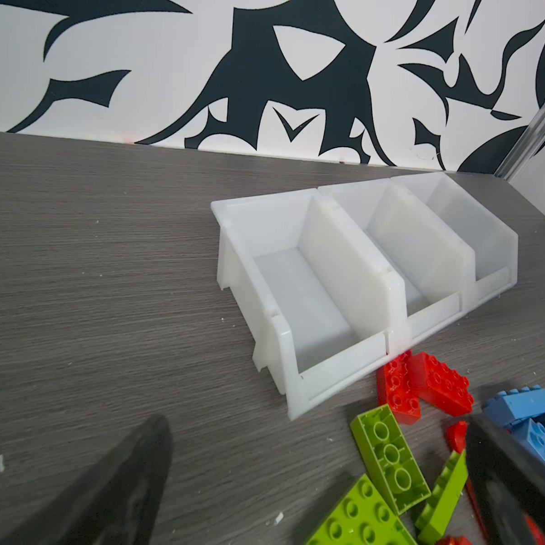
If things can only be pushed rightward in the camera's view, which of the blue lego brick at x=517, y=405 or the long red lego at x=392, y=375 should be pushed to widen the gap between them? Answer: The blue lego brick
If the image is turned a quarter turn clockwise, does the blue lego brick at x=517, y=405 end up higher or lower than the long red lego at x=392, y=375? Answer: Lower
